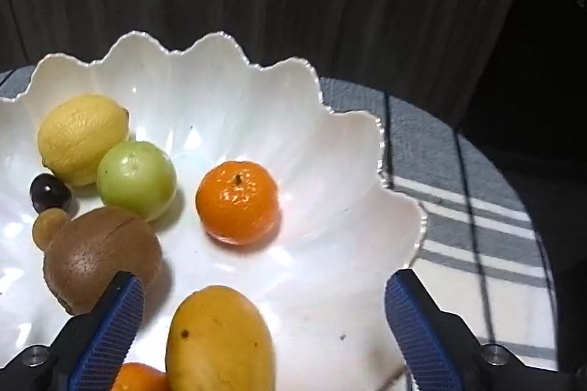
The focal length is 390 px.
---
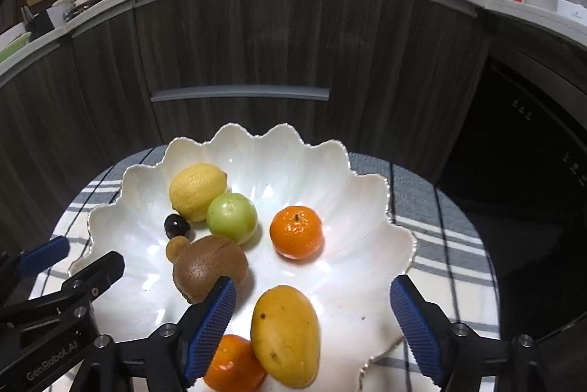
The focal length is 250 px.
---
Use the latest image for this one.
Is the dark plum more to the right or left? left
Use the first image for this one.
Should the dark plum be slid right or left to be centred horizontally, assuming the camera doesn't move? right
